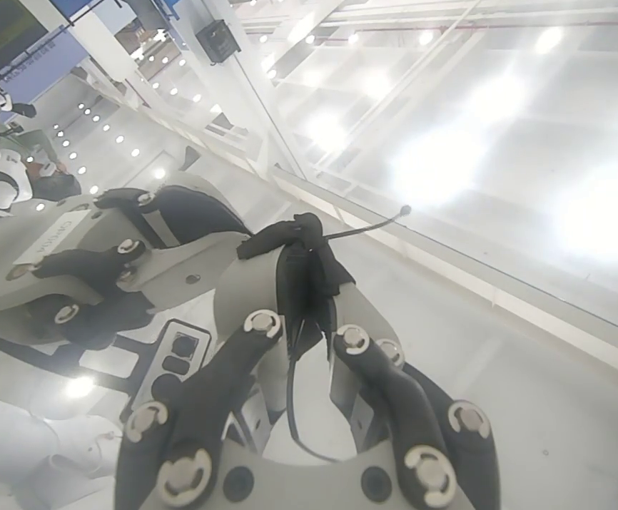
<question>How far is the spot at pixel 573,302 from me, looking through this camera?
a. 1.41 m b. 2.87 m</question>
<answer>b. 2.87 m</answer>
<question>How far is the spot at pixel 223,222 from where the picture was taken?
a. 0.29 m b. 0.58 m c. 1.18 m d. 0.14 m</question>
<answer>d. 0.14 m</answer>
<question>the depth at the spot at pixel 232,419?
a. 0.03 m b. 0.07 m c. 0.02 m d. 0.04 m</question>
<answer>b. 0.07 m</answer>
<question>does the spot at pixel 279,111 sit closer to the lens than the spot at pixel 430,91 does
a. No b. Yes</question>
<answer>a. No</answer>
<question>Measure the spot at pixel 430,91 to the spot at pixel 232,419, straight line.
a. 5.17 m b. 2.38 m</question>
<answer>a. 5.17 m</answer>
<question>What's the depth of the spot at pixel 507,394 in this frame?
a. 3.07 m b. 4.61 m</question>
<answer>a. 3.07 m</answer>
